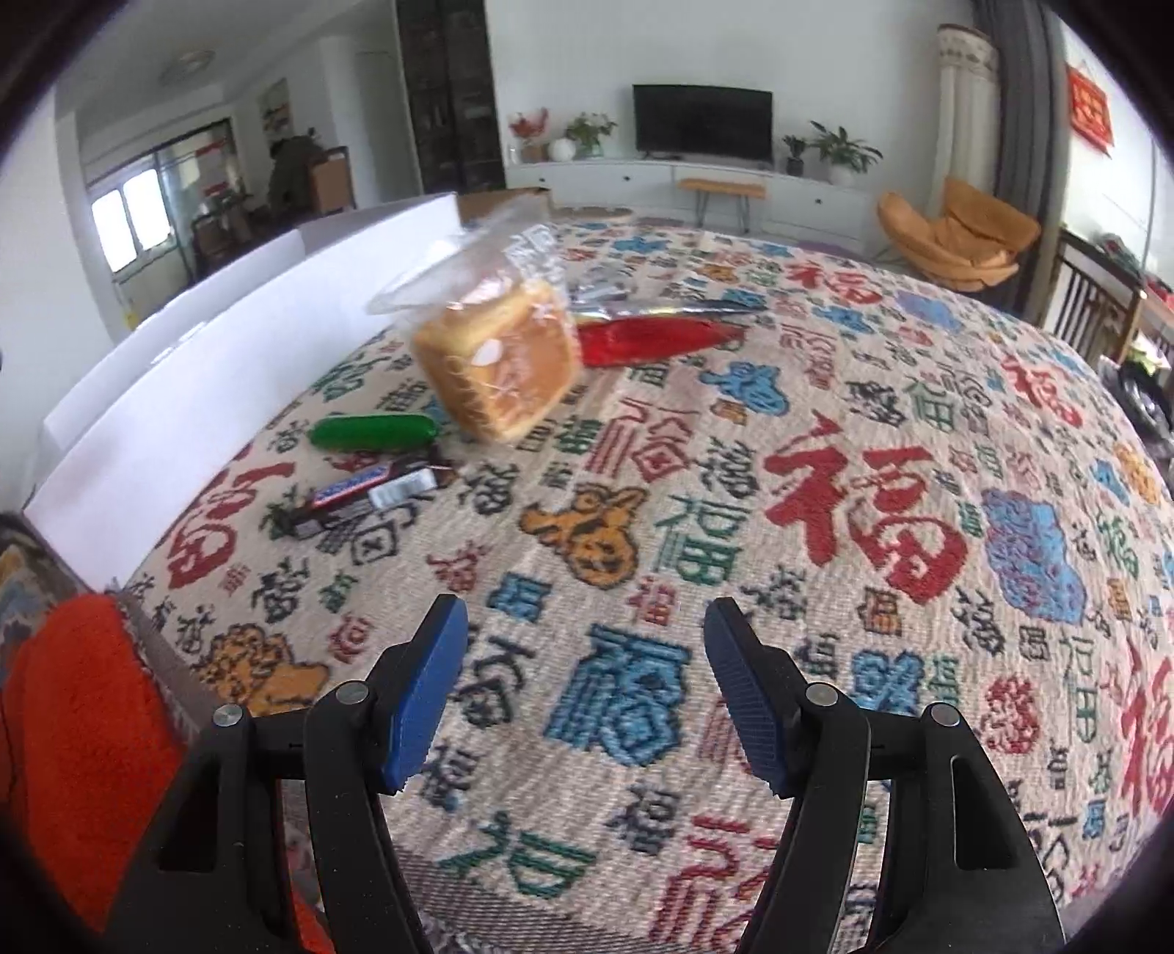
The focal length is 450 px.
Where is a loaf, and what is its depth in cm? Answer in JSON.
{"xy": [499, 362], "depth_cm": 20.8}
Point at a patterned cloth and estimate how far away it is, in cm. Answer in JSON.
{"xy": [927, 501], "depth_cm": 19.8}
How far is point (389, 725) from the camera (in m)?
0.07
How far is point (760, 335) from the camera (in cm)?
33.0
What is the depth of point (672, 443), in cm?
24.3
